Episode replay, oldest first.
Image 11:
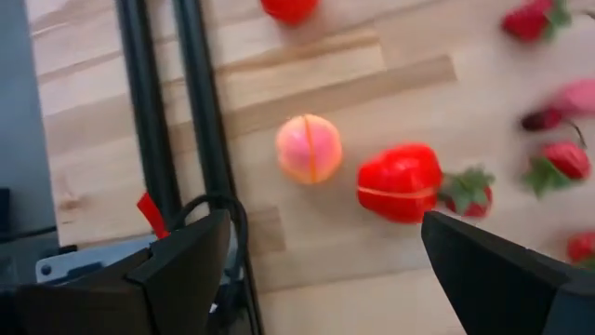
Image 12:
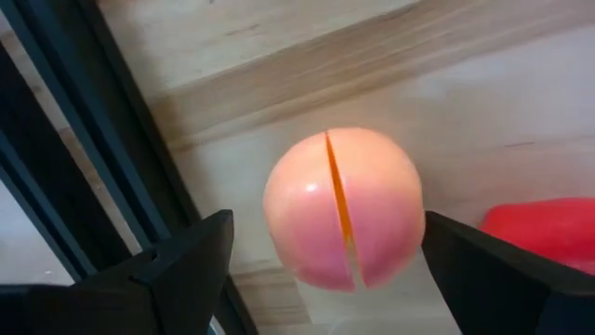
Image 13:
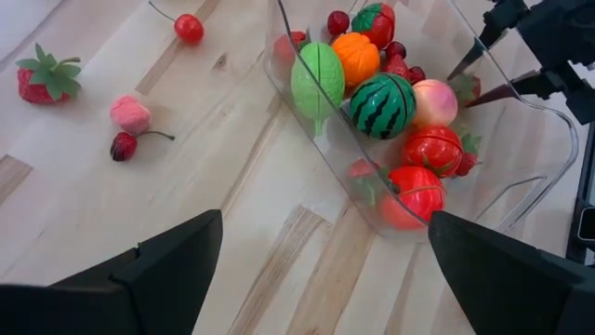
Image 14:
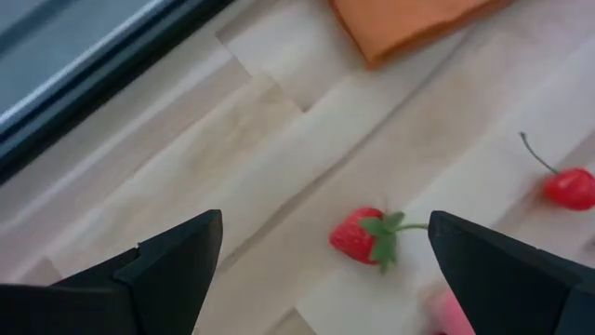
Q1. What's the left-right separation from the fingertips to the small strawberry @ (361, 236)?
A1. Right: 2.3 cm.

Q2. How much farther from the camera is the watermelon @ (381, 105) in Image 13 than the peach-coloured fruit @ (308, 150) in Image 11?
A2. 4.2 cm.

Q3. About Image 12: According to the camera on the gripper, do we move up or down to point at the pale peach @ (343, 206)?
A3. Up.

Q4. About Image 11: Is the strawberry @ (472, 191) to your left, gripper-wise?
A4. Nope.

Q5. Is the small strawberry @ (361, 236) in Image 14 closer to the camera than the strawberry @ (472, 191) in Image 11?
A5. Yep.

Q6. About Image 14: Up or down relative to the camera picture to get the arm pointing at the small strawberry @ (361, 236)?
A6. Down.

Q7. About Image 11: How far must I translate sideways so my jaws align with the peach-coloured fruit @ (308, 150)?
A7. Left: 0.4 cm.

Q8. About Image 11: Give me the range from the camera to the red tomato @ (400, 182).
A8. 21.4 cm.

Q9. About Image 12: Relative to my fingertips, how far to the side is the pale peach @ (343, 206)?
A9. Right: 0.2 cm.

